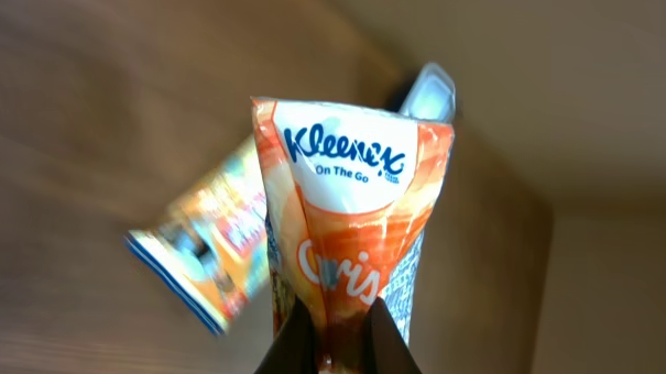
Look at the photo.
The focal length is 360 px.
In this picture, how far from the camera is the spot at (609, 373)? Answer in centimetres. 85.3 centimetres.
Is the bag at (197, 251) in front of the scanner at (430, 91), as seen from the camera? Yep.
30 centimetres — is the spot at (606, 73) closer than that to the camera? Nope.
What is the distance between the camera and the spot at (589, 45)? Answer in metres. 0.480 metres.
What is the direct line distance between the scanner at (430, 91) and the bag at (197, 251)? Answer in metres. 0.399 metres.
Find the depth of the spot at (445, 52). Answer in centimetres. 57.8 centimetres.
